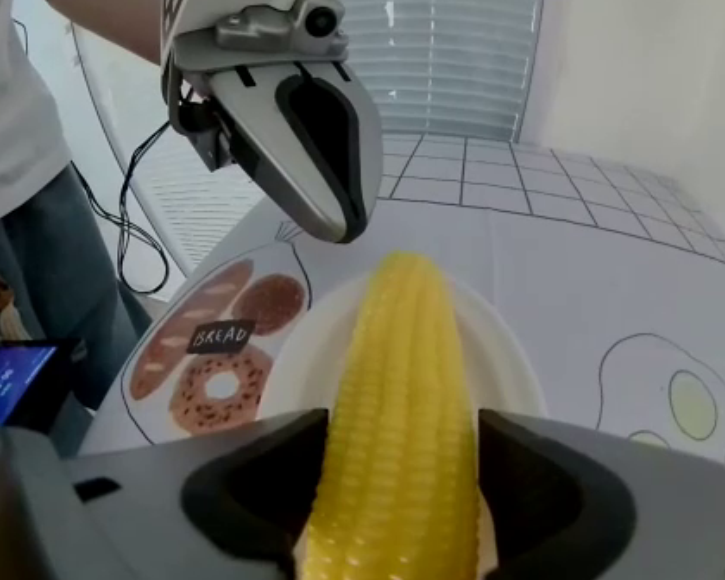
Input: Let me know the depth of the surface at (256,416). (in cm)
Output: 12.3
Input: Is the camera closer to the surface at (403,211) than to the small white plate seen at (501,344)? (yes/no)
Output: no
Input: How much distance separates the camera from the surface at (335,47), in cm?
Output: 12.3
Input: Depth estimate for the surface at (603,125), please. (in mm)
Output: 252
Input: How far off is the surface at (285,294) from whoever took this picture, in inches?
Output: 7.0
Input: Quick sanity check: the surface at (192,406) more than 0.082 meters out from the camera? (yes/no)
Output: yes
